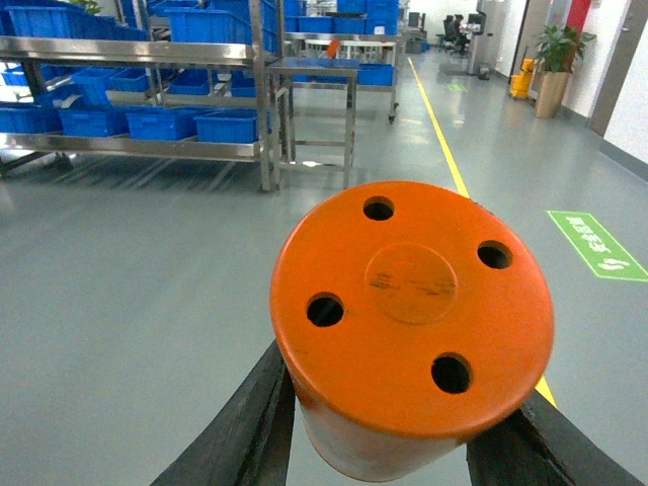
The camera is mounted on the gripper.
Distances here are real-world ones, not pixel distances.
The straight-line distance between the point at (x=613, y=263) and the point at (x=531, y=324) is 8 ft.
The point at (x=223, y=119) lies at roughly 8 ft from the camera.
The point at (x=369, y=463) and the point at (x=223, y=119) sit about 8 ft from each other.
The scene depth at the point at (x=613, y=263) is 7 ft.
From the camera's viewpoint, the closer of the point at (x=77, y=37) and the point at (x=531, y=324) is the point at (x=531, y=324).
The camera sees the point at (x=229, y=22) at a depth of 7 ft.
